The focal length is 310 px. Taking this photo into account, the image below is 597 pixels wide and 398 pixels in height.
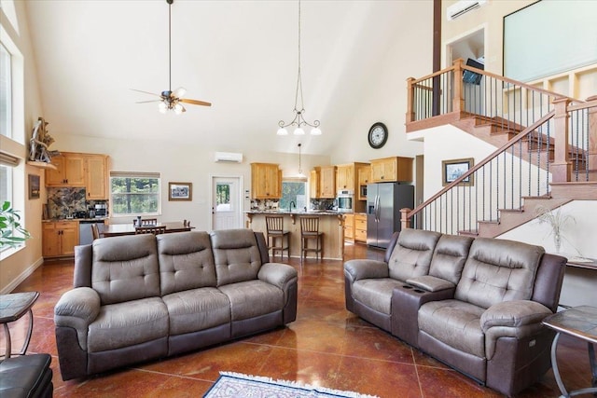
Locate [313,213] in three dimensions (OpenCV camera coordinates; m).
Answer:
(0.32, 0.31, 6.49)

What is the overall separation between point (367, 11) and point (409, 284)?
6320 mm

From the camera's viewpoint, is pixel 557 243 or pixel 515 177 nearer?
pixel 557 243

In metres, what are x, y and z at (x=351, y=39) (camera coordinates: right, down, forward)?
(1.25, -3.78, 7.29)

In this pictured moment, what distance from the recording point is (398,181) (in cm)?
753

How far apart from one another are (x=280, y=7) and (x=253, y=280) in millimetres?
5353

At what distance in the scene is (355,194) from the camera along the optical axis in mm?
8977

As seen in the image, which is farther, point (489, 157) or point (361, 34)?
point (361, 34)

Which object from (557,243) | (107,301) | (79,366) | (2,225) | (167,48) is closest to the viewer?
(2,225)

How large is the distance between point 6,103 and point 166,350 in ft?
16.7

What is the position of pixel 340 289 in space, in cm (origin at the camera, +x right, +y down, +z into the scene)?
(64, 137, 466)

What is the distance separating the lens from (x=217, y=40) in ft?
20.4

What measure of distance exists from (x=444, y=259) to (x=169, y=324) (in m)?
2.75

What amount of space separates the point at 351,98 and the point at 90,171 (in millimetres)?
6892

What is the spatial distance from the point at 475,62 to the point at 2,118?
9.22 metres

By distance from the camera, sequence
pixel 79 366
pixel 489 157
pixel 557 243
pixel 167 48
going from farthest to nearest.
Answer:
pixel 167 48, pixel 489 157, pixel 557 243, pixel 79 366

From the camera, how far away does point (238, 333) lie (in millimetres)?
2984

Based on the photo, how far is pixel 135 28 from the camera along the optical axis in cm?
557

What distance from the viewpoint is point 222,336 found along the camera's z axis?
9.52ft

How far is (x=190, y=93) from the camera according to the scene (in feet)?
23.2

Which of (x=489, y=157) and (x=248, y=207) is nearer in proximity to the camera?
(x=489, y=157)

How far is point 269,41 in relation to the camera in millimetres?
6598

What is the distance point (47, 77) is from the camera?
599cm
